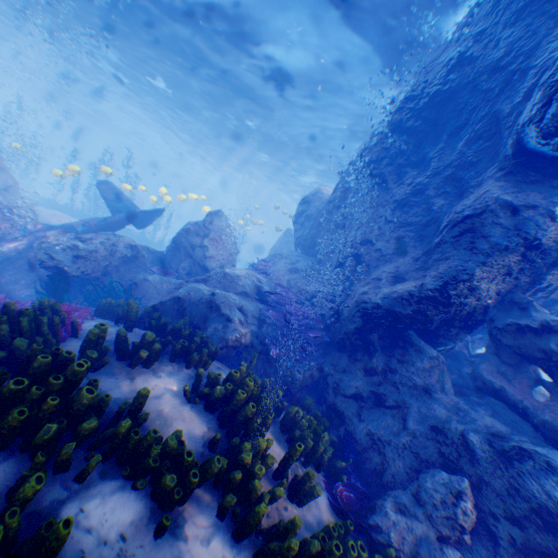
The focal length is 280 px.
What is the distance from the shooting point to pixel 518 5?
6289 mm

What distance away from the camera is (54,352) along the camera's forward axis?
3488 millimetres

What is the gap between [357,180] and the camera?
10734 mm

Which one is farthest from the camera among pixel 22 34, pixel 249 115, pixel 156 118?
pixel 156 118

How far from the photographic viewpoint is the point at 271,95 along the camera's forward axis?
53.5 feet

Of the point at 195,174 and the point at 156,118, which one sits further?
the point at 195,174

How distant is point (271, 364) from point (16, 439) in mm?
5340

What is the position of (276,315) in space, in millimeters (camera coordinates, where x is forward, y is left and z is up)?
(8273, 65, -1073)

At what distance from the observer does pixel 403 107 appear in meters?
8.94

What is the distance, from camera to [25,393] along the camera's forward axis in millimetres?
2928

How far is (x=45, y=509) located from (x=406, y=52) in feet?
46.8

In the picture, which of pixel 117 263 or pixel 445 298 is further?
pixel 117 263

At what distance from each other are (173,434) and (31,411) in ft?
4.95

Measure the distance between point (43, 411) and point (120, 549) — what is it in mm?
1508

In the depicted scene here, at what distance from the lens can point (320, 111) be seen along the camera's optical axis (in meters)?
15.9

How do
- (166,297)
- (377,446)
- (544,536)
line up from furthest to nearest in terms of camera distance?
1. (166,297)
2. (377,446)
3. (544,536)

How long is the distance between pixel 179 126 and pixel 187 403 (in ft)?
106

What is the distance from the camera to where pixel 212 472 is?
3.38m

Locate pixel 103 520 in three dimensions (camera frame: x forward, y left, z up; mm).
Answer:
(2732, 1721, -2370)

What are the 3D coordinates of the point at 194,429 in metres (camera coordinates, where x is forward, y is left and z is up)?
(4.23, 1.27, -2.28)

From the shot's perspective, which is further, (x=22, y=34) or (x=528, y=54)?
(x=22, y=34)

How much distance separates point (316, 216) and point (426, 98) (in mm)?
6030

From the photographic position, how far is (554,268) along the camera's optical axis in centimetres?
597
